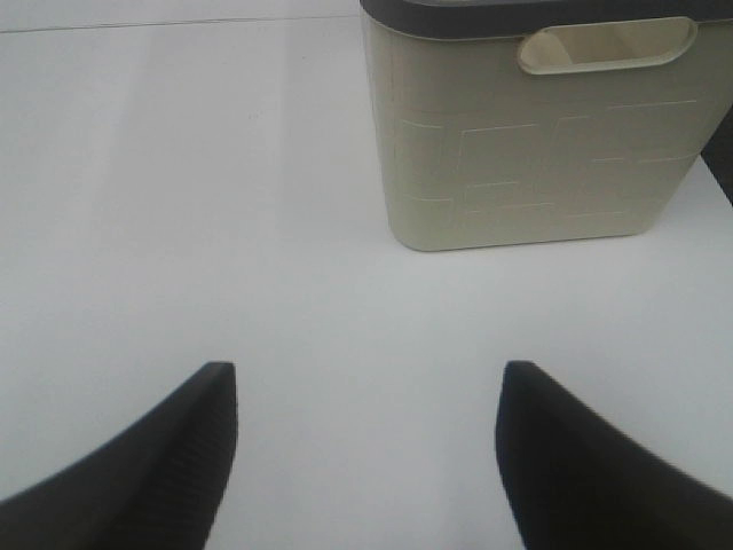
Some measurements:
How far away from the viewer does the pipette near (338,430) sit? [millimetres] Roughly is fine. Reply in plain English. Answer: The camera can't see the pipette from here.
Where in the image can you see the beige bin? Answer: (540,149)
